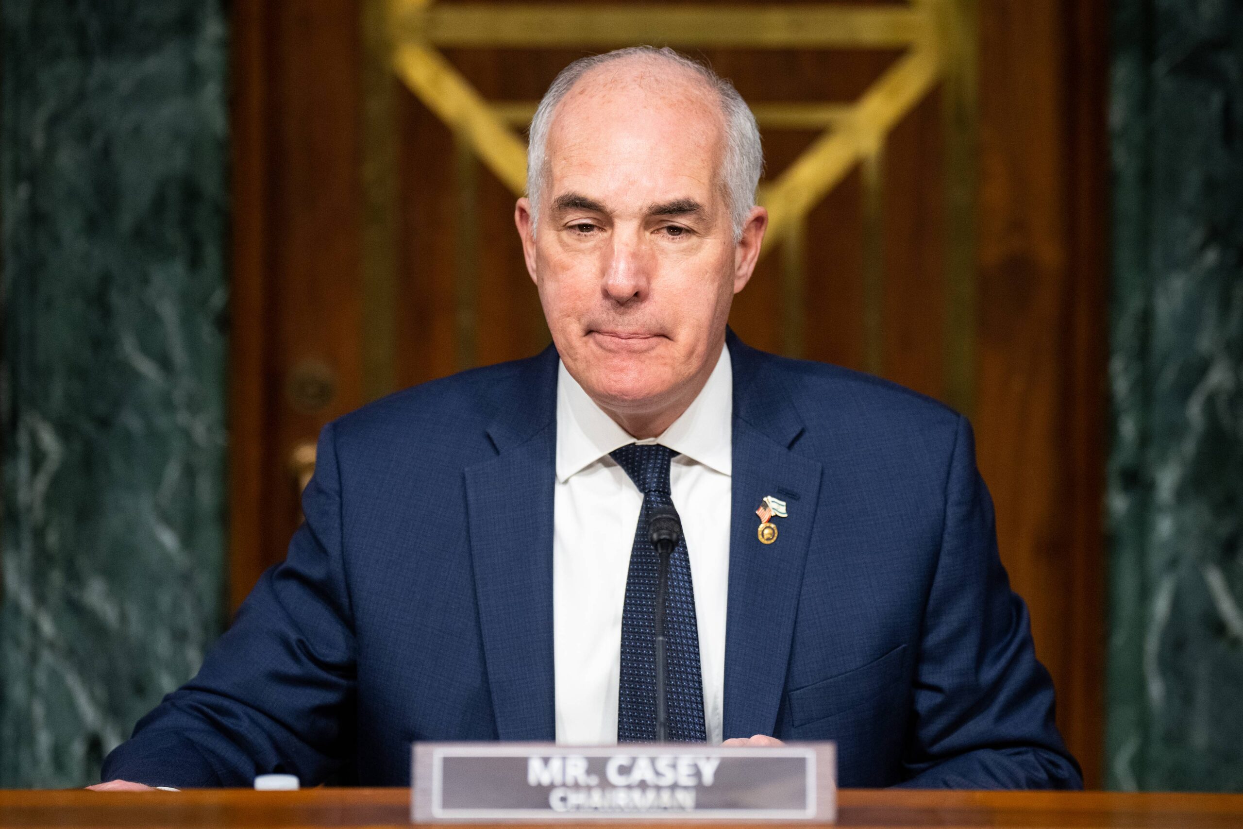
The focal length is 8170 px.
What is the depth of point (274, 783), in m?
5.28
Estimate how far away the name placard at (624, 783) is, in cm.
518.3
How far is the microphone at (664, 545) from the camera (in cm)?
538.7
